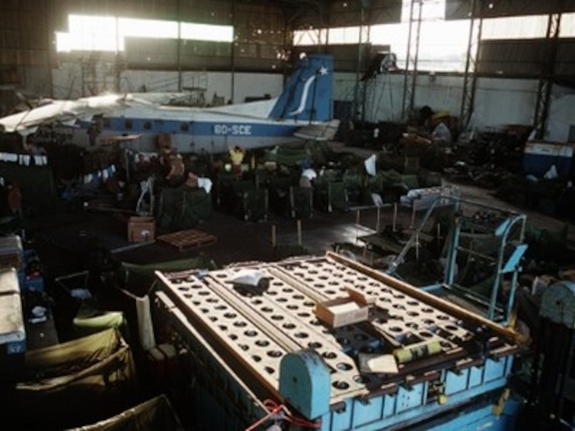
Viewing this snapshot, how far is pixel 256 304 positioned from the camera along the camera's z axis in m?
3.80

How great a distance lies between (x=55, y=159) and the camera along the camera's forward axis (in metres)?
17.5

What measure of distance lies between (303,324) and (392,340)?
1.94 feet

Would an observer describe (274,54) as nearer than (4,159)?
No

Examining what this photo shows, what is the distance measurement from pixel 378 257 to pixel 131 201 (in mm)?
8016

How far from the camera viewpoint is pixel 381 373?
9.52ft

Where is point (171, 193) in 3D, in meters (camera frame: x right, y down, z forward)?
(-3.12, -0.61, 14.18)

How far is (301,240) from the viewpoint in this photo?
1365 cm

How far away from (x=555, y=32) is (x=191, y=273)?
2424 centimetres

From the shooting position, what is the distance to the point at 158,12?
3221cm

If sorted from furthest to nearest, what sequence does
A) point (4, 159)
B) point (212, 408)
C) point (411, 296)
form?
point (4, 159)
point (411, 296)
point (212, 408)

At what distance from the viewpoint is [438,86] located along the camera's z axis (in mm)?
28371

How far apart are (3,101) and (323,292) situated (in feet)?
90.5

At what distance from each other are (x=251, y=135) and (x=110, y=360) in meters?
17.0

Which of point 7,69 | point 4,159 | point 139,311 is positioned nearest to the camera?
point 139,311

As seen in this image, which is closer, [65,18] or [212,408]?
[212,408]

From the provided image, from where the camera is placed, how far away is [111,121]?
19.2 metres

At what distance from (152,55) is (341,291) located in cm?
3146

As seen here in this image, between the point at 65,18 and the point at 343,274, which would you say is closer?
the point at 343,274

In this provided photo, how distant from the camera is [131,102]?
17626 mm

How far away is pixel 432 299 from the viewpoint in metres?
4.09

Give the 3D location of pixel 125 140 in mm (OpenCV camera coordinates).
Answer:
(-5861, -2735, 19005)

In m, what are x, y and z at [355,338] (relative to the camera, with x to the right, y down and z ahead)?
(0.44, 0.79, 3.39)
